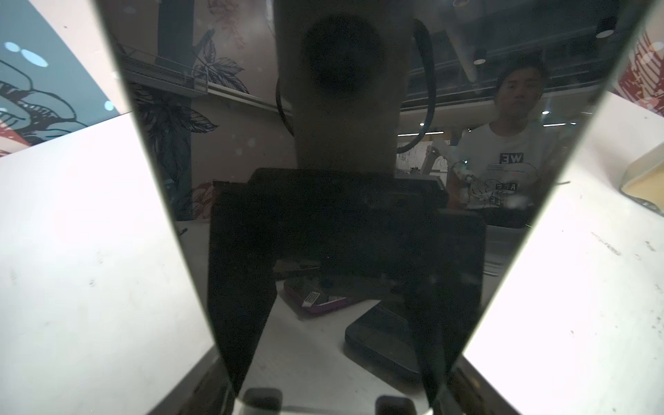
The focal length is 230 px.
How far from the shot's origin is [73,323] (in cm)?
14.7

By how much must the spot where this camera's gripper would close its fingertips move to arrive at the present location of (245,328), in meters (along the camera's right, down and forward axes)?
(-0.018, -0.025, -0.045)

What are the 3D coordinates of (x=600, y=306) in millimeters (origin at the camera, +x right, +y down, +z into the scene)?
(183, 66, 157)

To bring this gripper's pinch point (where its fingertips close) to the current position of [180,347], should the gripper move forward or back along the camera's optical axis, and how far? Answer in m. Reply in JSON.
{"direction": "forward", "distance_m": 0.045}

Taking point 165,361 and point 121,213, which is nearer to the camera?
point 165,361

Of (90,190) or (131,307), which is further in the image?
(90,190)

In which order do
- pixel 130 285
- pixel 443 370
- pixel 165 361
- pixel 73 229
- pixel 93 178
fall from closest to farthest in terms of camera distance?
pixel 443 370 < pixel 165 361 < pixel 130 285 < pixel 73 229 < pixel 93 178

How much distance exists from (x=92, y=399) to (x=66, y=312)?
58 millimetres

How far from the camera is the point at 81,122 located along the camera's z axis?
265 millimetres

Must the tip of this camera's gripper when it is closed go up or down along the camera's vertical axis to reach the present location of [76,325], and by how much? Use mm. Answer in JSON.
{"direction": "down", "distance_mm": 22}

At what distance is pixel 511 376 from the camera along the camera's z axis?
13.6cm

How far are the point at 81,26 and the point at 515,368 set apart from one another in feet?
1.448

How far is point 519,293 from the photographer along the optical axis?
0.527 feet

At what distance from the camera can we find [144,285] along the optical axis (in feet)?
0.524

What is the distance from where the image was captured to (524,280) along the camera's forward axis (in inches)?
6.52

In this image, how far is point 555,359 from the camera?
0.141 meters

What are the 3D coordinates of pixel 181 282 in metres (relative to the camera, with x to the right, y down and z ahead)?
(-0.103, 0.052, 0.161)

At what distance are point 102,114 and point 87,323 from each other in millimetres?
238

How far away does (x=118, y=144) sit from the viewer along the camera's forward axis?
228 millimetres

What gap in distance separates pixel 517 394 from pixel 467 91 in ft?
0.575

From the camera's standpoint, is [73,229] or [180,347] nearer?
[180,347]

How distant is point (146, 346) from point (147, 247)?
0.214ft

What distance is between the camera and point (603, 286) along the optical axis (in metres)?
0.164

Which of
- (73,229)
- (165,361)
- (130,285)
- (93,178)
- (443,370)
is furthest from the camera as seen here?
(93,178)

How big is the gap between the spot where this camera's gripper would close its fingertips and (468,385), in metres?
0.048

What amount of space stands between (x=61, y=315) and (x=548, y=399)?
0.979 feet

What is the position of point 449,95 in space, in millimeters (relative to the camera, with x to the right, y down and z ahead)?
(18, -15, 34)
